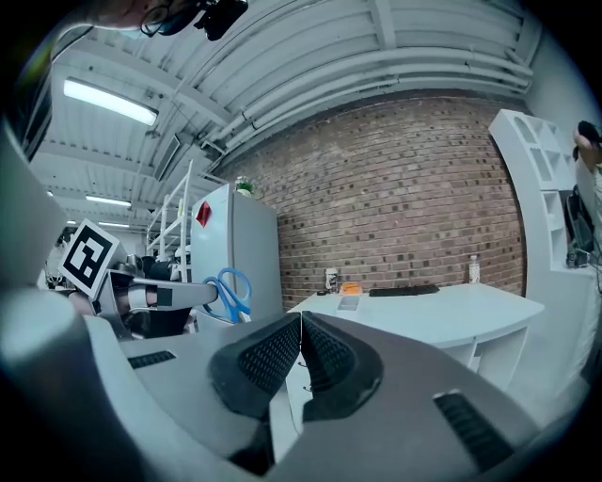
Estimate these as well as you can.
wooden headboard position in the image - Not found
